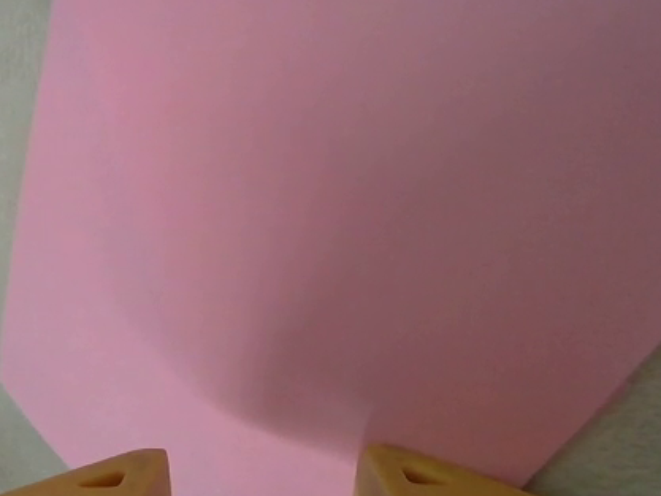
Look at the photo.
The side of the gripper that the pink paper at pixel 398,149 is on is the right.
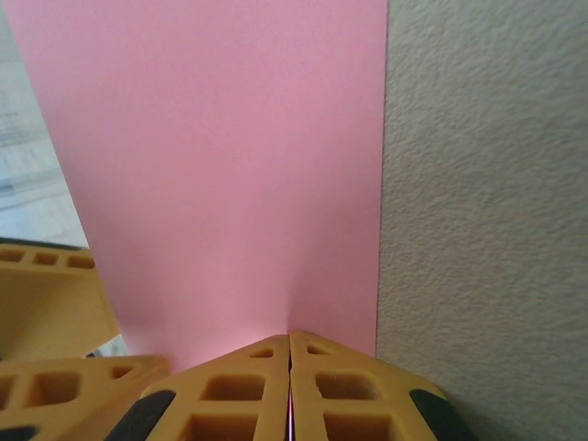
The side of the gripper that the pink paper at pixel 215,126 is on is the left.
